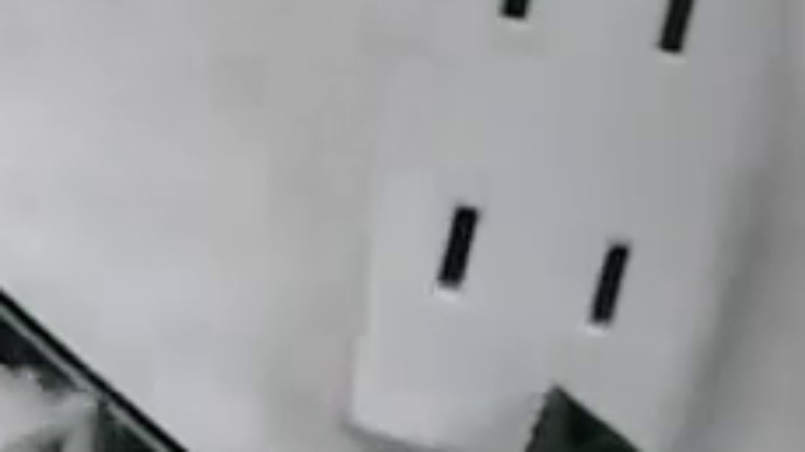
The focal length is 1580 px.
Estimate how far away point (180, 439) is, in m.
0.152
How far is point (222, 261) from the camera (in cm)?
14.9
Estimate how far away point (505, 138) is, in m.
0.136
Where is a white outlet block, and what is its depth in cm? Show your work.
Position in the image: (579, 113)
Endpoints: (380, 166), (744, 241)
Span in the image = sqrt((744 - 380)^2 + (241 - 166)^2) = 372 px
Real span ≈ 3.1 cm
Depth = focal length * real span / span in the image = 1580 * 3.1 / 372 = 13.2 cm
